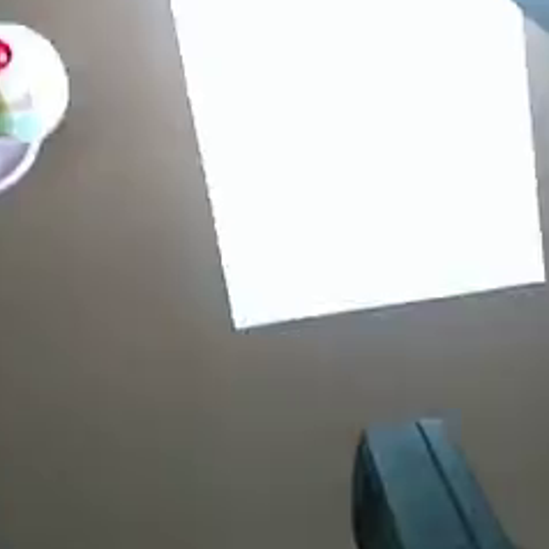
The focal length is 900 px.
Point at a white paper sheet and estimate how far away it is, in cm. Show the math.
Position in the image: (351, 47)
Endpoints: (191, 110), (522, 45)
Span in pixels = √((522 − 191)² + (110 − 45)²) = 337 px
Actual span ≈ 21.1 cm
Depth = focal length × actual span ÷ span in pixels = 900 × 21.1 ÷ 337 = 56.4 cm
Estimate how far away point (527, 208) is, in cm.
58.4
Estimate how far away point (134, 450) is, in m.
0.64
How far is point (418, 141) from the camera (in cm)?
57.4
